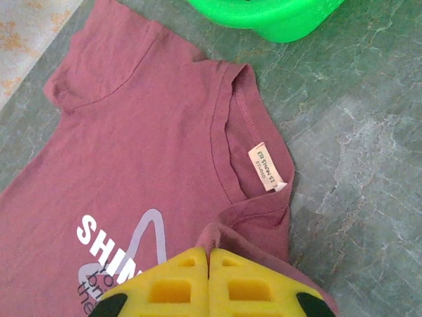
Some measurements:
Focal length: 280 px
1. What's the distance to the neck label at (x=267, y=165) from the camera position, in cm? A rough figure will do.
24 cm from the camera.
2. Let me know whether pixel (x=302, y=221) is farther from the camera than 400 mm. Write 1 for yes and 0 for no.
0
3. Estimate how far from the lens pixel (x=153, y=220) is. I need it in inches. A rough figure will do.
Roughly 11 in from the viewpoint.
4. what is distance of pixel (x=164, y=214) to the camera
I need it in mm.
It's roughly 286 mm from the lens.
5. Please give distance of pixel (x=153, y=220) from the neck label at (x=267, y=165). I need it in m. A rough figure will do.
Best guess: 0.13 m.
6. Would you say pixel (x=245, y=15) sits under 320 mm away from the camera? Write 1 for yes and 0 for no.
1
